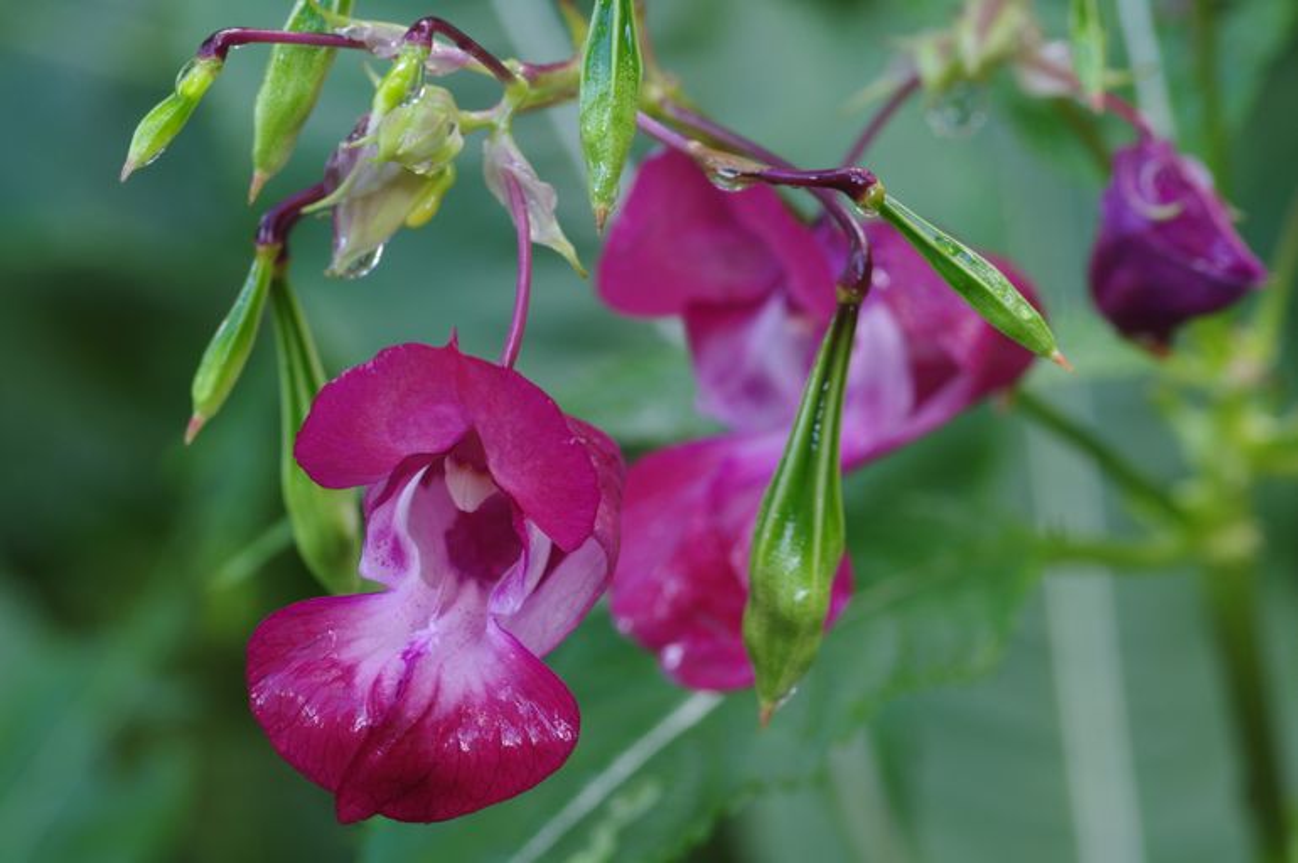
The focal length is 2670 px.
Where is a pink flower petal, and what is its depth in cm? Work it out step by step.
Location: (407, 705)
Opposite edges: (248, 664), (572, 745)
Apparent size = √((572 − 248)² + (745 − 664)²) = 334 px
True size ≈ 2.0 cm
Depth = focal length × true size ÷ apparent size = 2670 × 2.0 ÷ 334 = 16.0 cm
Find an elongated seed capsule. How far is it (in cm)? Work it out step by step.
Location: (801, 528)
Opposite edges: (764, 720), (842, 302)
Apparent size = √((842 − 764)² + (720 − 302)²) = 425 px
True size ≈ 2.6 cm
Depth = focal length × true size ÷ apparent size = 2670 × 2.6 ÷ 425 = 16.3 cm
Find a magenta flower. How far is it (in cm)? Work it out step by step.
Location: (761, 385)
Opposite edges: (665, 668), (821, 233)
Apparent size = √((821 − 665)² + (668 − 233)²) = 462 px
True size ≈ 3.5 cm
Depth = focal length × true size ÷ apparent size = 2670 × 3.5 ÷ 462 = 20.2 cm
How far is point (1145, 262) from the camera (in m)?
0.204
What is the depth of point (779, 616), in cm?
16.2
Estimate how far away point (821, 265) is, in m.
0.195
